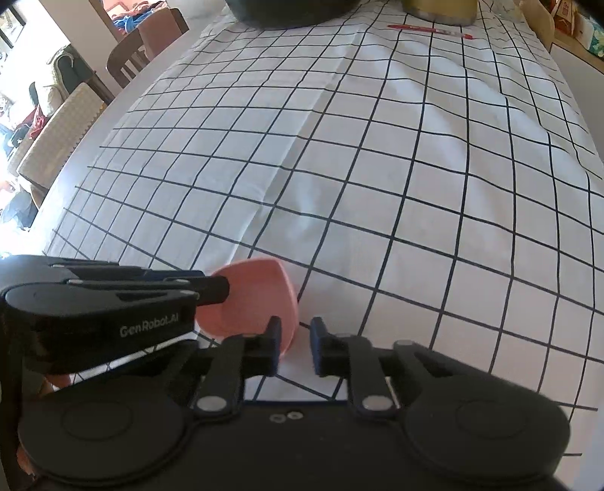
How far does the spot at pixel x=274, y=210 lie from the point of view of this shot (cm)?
22.1 cm.
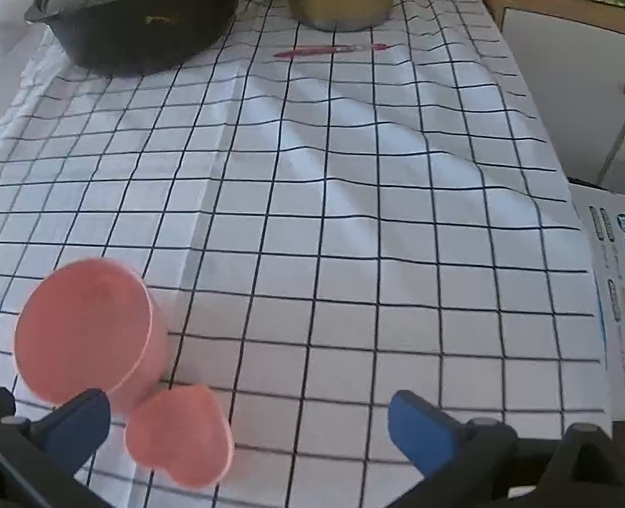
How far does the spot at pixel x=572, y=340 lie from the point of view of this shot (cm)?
31.4 cm.
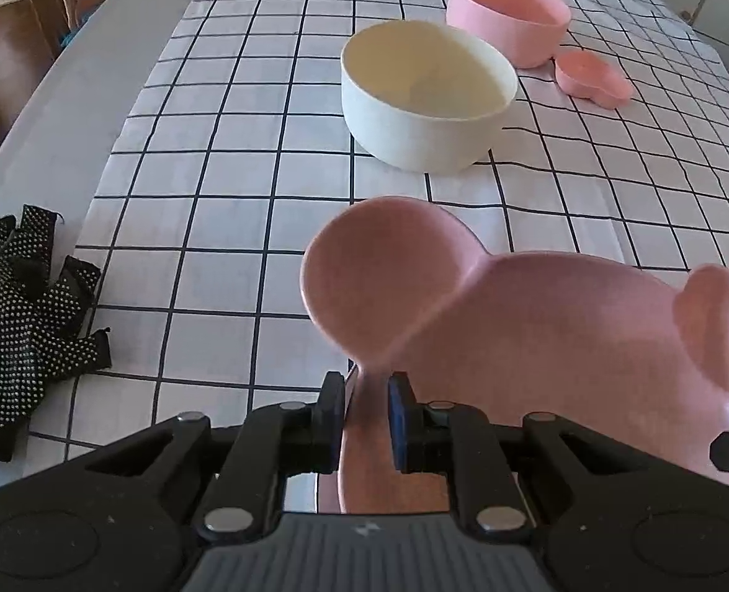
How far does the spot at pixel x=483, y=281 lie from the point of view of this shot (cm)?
18.0 cm.
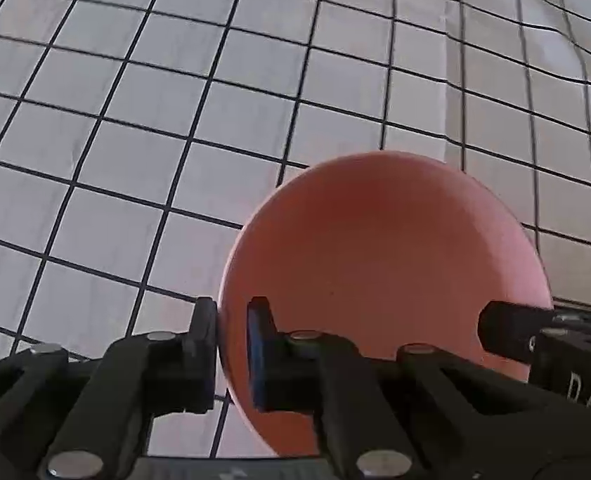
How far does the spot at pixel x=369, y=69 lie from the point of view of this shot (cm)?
28.2 cm.
